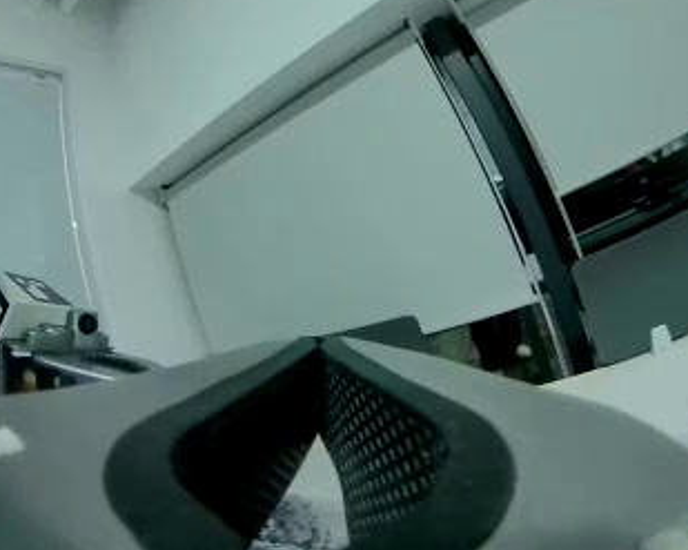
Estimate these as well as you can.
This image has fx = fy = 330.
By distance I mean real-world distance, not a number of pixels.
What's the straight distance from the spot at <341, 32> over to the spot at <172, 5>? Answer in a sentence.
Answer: The segment joining the spot at <341, 32> and the spot at <172, 5> has a length of 88.9 centimetres.
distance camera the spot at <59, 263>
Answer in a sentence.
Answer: From the viewpoint of this photo, the spot at <59, 263> is 104.2 centimetres away.
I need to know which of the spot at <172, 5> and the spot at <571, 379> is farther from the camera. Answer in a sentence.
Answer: Depth comparison of the spot at <172, 5> and the spot at <571, 379>: the farther is the spot at <172, 5>.
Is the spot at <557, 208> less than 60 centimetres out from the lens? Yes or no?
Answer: no
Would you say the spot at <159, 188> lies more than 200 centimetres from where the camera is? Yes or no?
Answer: no
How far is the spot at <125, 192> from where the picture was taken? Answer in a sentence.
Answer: The depth at the spot at <125, 192> is 128.5 centimetres.
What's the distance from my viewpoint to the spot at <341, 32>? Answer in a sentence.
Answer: The distance between the lens and the spot at <341, 32> is 76.0 centimetres.
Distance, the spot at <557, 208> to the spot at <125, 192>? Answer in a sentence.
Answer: Going straight from the spot at <557, 208> to the spot at <125, 192> covers 161.4 centimetres.
